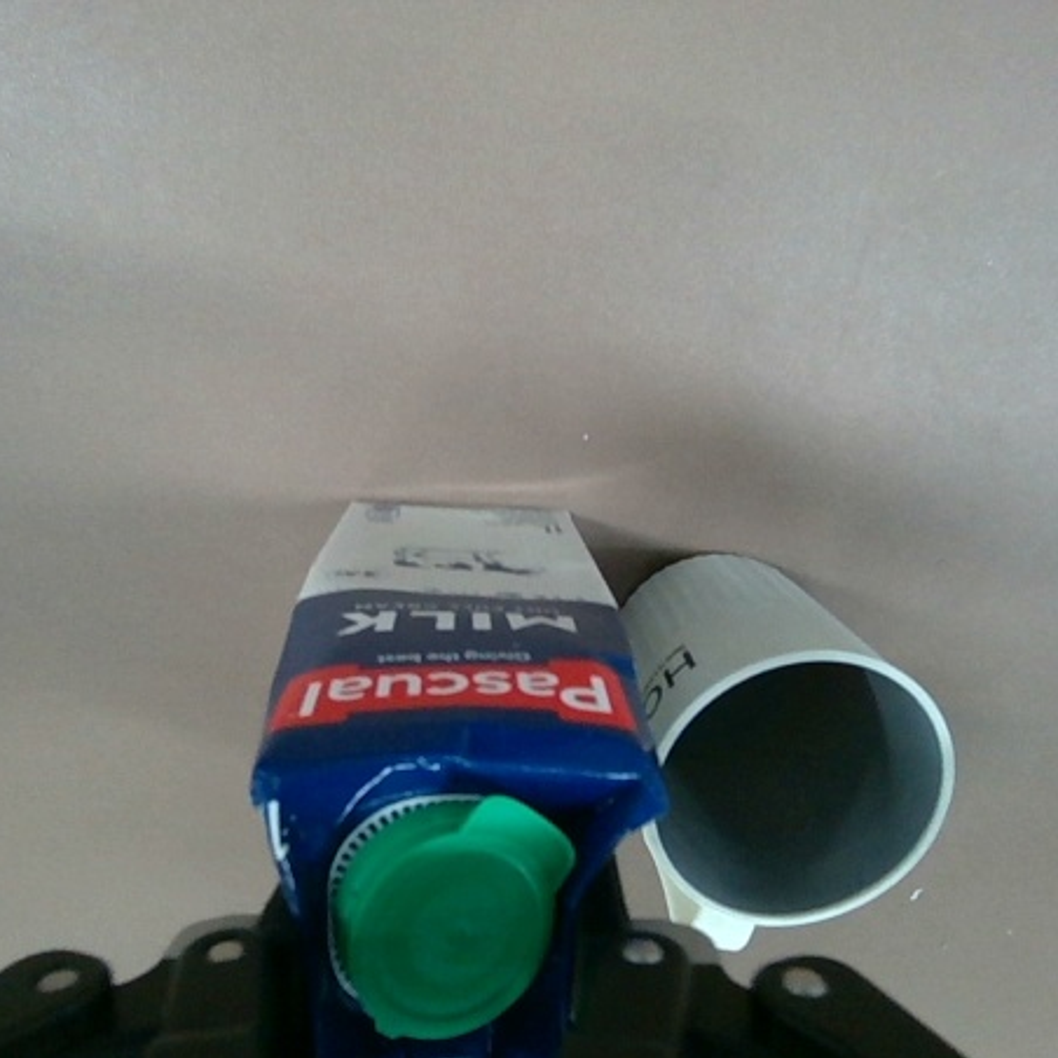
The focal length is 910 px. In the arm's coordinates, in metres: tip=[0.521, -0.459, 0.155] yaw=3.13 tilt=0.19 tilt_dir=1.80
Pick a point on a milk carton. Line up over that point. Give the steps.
Milk carton: pixel (462, 775)
Spot straight below the gripper: (456, 914)
Gap right in the picture ≈ 0.003 m
Gap up in the picture ≈ 0.045 m
Picture right, in the arm's axes = (cos(yaw), sin(yaw)) = (cos(3.13), sin(3.13)) = (-1.000, 0.012)
Picture up, in the arm's axes = (-sin(yaw), cos(yaw)) = (-0.012, -1.000)
Move = gap right × picture right + gap up × picture up = 0.003 × (-1.000, 0.012) + 0.045 × (-0.012, -1.000) = (-0.004, -0.045) m
New position = tip + move = (0.521, -0.459) + (-0.004, -0.045) = (0.517, -0.504) m
Length of the move = √((-0.004)² + (-0.045)²) = 0.045 m
Lined up already (within 0.02 m)? 0.045 ≥ 0.02, so no
